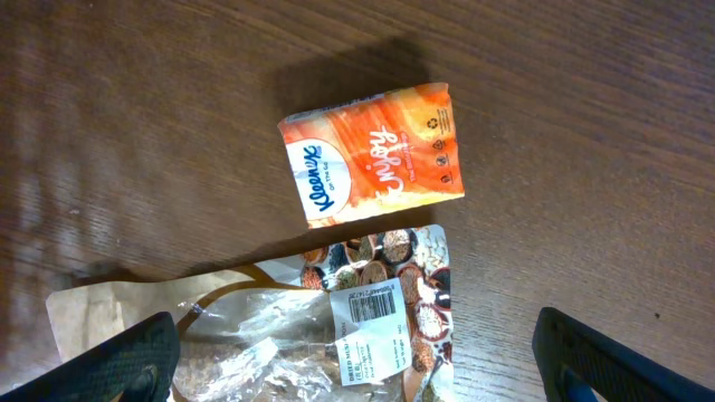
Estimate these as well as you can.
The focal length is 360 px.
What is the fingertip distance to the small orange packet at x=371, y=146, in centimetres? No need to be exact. 8
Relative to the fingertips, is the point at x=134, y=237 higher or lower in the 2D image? higher
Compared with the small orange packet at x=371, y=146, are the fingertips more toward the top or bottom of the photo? bottom
